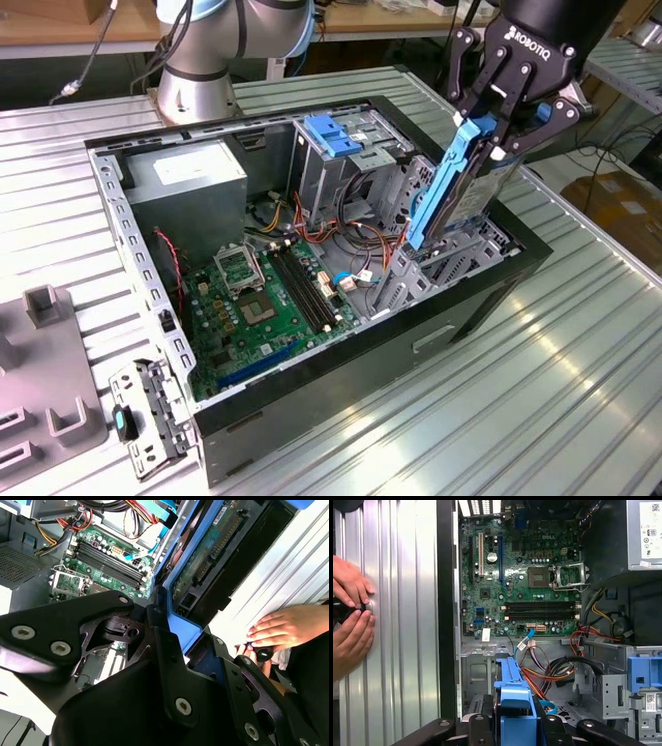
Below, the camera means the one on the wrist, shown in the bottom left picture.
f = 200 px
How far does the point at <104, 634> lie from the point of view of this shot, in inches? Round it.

4 in

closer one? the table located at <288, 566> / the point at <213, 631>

the table located at <288, 566>

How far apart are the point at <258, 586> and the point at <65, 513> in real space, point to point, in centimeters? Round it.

39 cm

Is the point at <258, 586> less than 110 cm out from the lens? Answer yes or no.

yes

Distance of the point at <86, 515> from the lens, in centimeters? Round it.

35 cm

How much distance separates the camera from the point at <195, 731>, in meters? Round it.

0.07 m

